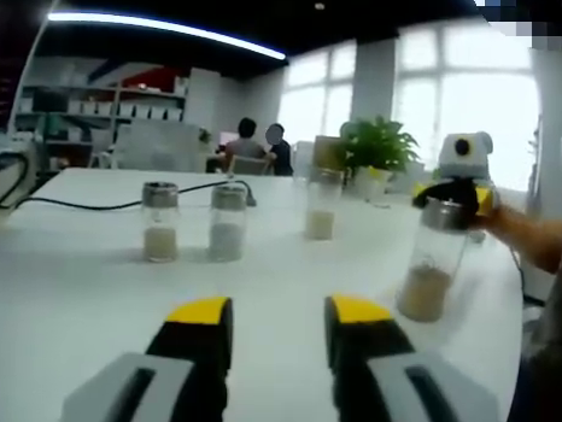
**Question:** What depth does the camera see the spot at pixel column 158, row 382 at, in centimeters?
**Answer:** 5.1 centimeters

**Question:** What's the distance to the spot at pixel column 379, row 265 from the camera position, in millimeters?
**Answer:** 368 millimeters

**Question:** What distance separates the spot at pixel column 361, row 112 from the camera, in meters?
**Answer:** 2.929 meters

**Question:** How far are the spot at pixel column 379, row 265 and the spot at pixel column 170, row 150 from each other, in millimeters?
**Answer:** 1411 millimeters

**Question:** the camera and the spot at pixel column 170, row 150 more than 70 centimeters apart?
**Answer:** Yes

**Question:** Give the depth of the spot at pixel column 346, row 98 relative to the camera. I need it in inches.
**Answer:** 123.7 inches

